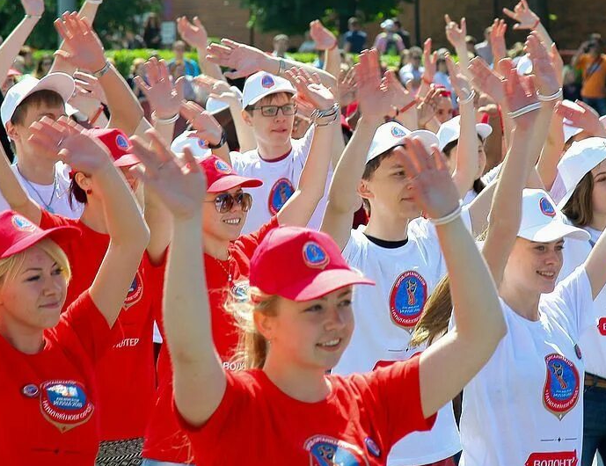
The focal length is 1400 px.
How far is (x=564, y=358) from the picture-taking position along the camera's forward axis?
458cm

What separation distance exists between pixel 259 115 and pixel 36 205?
6.76ft

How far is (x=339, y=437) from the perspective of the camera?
11.3ft

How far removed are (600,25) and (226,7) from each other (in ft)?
40.0

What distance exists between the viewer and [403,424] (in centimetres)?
359

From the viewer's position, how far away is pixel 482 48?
70.7ft

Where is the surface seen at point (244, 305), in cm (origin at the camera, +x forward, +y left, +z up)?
(365, 15, -19)

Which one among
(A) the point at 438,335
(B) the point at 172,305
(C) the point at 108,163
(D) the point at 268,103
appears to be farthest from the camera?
(D) the point at 268,103

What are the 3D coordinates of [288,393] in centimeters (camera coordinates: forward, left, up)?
(348, 4, -40)

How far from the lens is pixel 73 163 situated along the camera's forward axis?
12.6 feet

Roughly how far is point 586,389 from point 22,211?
7.51 ft

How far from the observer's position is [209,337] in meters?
3.29

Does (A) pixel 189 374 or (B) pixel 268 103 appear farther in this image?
(B) pixel 268 103

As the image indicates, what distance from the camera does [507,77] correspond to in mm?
4475

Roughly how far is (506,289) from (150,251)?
134 centimetres

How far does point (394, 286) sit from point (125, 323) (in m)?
1.07

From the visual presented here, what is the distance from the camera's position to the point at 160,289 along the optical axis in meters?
5.18

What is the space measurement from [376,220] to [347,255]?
25 cm

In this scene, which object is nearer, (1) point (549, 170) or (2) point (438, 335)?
(2) point (438, 335)

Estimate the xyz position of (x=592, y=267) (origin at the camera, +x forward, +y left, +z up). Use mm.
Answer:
(4914, -1015, -122)

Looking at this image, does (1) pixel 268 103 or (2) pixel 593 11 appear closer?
(1) pixel 268 103

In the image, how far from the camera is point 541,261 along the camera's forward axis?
4614 mm

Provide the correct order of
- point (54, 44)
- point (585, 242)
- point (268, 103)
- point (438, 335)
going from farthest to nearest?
point (54, 44) > point (268, 103) > point (585, 242) > point (438, 335)
